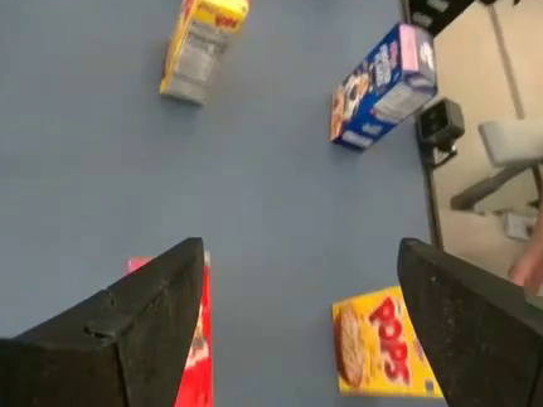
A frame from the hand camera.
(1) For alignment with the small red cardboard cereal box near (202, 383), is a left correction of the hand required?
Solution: yes
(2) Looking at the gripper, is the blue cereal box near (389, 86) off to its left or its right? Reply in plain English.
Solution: Measured against the claw, the blue cereal box near (389, 86) lies right.
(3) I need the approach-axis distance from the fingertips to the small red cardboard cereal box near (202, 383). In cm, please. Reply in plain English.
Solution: Measured along the approach axis, the fingertips are short of the small red cardboard cereal box near (202, 383) by 6.0 cm.
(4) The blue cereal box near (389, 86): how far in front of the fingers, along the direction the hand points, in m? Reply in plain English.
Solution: The axial distance from the jaws to the blue cereal box near (389, 86) is 0.277 m.
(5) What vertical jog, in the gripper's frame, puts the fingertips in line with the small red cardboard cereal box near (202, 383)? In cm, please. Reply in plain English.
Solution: The gripper's vertical error to the small red cardboard cereal box near (202, 383), expressed in its own frame, is 10.7 cm down.
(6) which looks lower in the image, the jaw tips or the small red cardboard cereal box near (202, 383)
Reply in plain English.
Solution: In the image, the small red cardboard cereal box near (202, 383) appears lower than the jaw tips.
